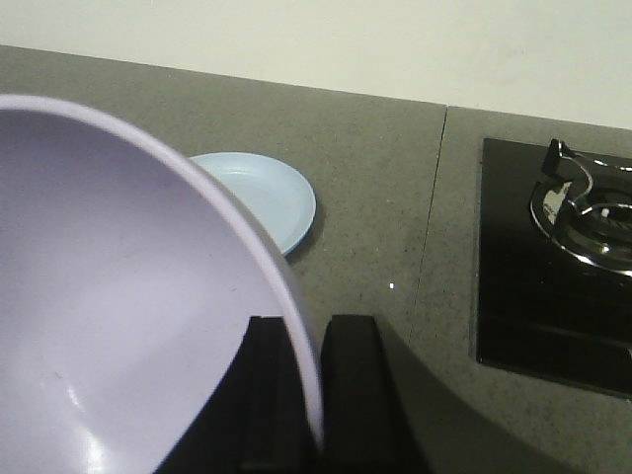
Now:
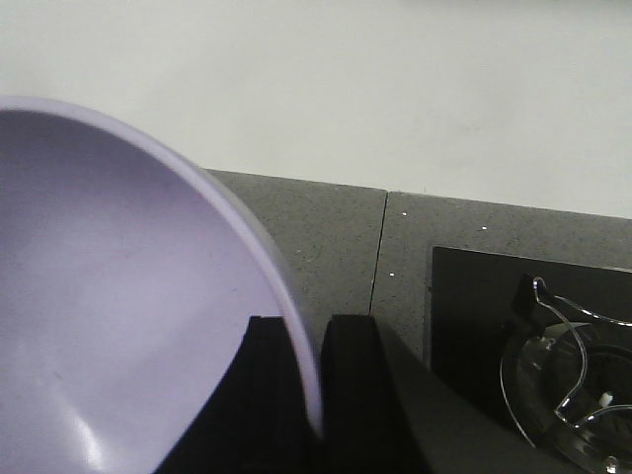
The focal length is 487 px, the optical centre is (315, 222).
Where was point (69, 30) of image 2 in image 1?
out of view
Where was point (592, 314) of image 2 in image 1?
[602, 163]
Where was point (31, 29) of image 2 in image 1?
out of view
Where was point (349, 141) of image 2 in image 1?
[423, 65]
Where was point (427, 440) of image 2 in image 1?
on the gripper
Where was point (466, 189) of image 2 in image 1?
[511, 105]
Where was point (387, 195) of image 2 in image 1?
[449, 109]
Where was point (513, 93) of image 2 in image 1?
[551, 25]
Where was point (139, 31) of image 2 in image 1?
out of view
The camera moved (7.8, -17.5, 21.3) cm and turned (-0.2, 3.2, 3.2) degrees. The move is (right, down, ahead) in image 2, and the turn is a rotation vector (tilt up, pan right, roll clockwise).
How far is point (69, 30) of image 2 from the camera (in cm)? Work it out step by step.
In image 1: out of view, so can't triangulate
Depth by eye ≈ 61.4 cm
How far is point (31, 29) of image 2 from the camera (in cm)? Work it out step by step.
In image 1: out of view, so can't triangulate
Depth by eye ≈ 62.4 cm
